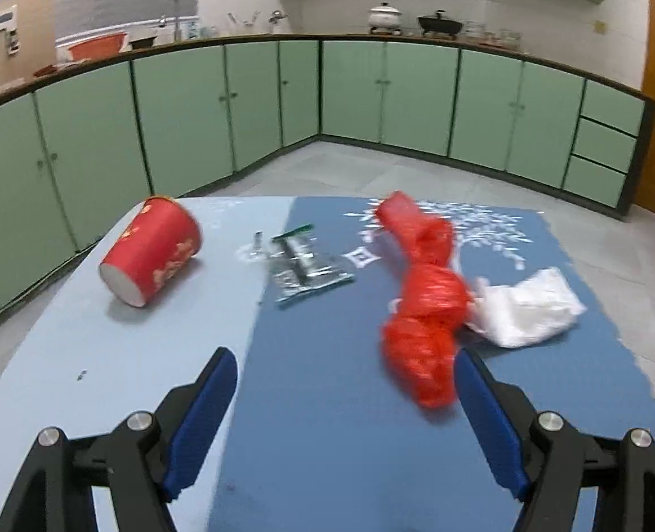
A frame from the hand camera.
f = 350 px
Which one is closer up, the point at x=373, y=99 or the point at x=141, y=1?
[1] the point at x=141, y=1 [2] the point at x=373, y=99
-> [1] the point at x=141, y=1
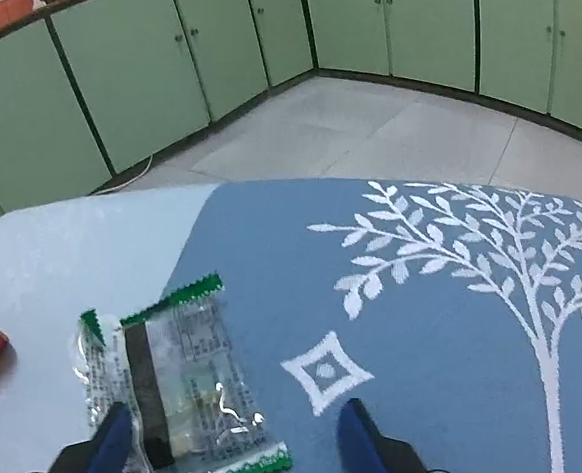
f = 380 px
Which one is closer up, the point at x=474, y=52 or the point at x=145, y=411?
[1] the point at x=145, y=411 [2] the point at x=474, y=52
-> [1] the point at x=145, y=411
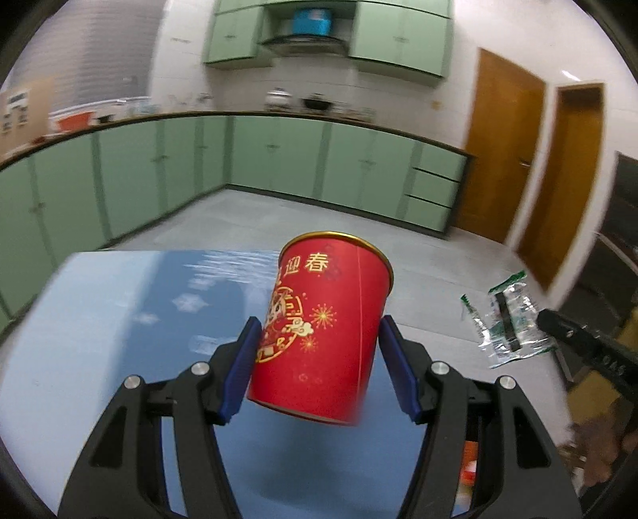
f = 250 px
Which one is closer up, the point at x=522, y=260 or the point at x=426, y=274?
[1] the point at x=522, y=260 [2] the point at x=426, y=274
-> [2] the point at x=426, y=274
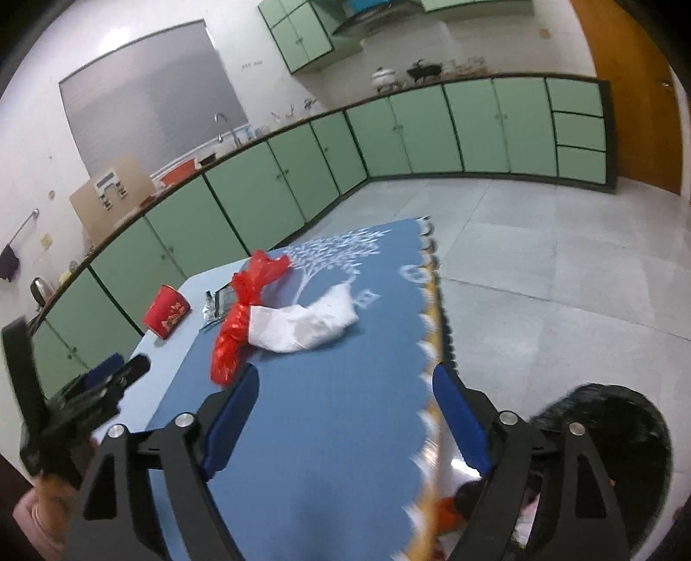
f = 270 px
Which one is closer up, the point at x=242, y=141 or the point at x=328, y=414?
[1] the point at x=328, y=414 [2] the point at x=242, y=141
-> [1] the point at x=328, y=414
